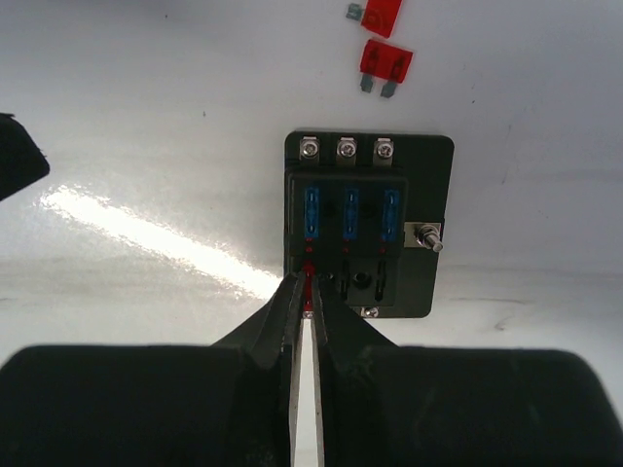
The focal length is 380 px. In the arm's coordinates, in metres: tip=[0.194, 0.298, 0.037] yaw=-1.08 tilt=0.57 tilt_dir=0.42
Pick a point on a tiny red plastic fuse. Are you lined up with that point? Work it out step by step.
Tiny red plastic fuse: pixel (384, 60)
Going straight down, the gripper lands at: (299, 282)
Offset right in the image ≈ 0.035 m
Offset up in the image ≈ 0.082 m
Image right, in the arm's axes = (cos(yaw), sin(yaw)) = (cos(-1.08), sin(-1.08)) = (0.471, -0.882)
Image up, in the arm's axes = (-sin(yaw), cos(yaw)) = (0.882, 0.471)
Move = offset right × image right + offset up × image up = 0.035 × (0.471, -0.882) + 0.082 × (0.882, 0.471) = (0.089, 0.008) m
Target = tip + move = (0.194, 0.298) + (0.089, 0.008) = (0.283, 0.306) m
Distance to move = √(0.089² + 0.008²) = 0.089 m
Lined up (within 0.02 m)? 0.089 ≥ 0.02, so no
